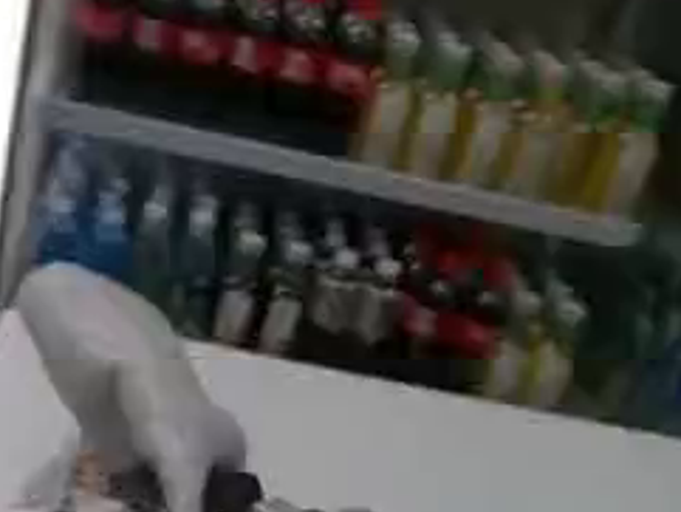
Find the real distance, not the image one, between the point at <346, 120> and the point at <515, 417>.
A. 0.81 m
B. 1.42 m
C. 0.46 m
A
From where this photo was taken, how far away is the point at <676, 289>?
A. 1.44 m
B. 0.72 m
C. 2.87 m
A
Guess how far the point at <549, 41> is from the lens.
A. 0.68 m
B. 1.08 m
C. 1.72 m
C
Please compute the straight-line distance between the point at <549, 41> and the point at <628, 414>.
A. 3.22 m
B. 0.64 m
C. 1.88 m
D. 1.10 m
B
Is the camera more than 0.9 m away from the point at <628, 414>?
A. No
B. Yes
B
